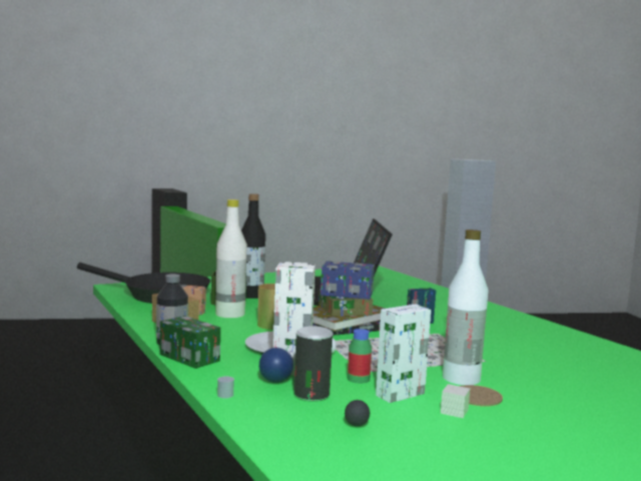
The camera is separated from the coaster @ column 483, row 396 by one hundred eighteen centimetres.
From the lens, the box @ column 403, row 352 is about one hundred fourteen centimetres away.
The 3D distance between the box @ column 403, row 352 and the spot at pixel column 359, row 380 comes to thirteen centimetres.
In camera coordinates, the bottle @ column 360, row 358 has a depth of one hundred twenty-two centimetres.
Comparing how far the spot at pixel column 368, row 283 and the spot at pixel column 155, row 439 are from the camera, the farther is the spot at pixel column 155, row 439.
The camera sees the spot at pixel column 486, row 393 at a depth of one hundred twenty centimetres.
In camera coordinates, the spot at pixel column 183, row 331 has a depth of one hundred twenty-nine centimetres.
